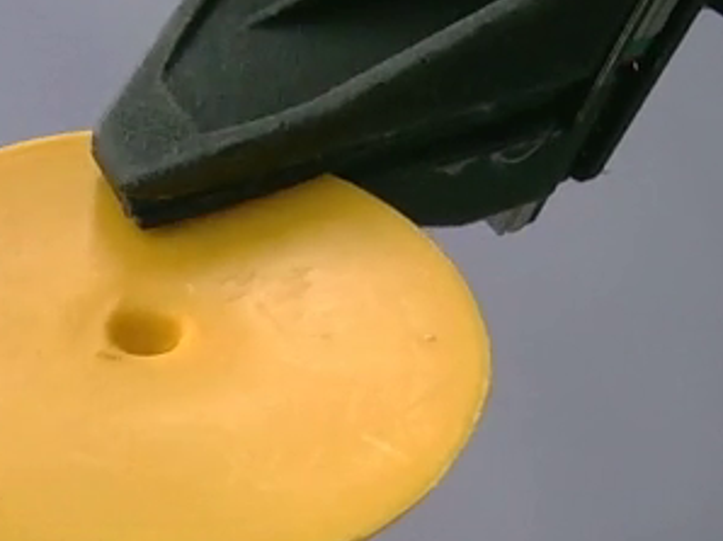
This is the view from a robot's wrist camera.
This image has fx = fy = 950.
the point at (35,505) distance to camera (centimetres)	8.7
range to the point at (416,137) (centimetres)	14.0
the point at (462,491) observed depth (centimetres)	72.9
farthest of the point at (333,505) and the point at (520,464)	point at (520,464)
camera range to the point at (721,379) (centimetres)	67.3
